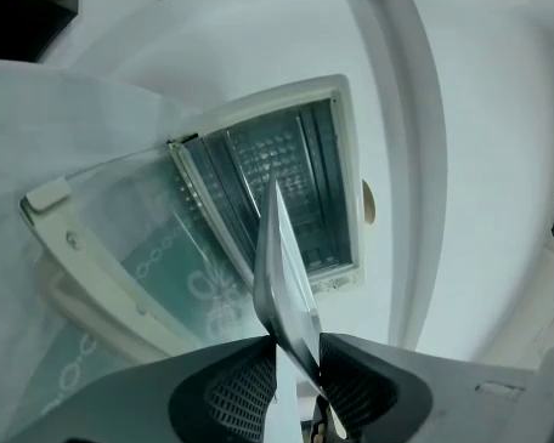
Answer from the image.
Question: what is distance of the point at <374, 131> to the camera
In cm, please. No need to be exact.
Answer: 58 cm

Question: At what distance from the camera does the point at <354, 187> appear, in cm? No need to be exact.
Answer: 26 cm

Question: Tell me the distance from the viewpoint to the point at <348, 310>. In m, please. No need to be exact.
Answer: 0.86 m

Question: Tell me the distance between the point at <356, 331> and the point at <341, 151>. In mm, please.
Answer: 1108 mm

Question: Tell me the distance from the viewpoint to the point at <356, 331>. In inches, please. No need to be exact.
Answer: 37 in

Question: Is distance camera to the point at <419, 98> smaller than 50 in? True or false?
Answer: true

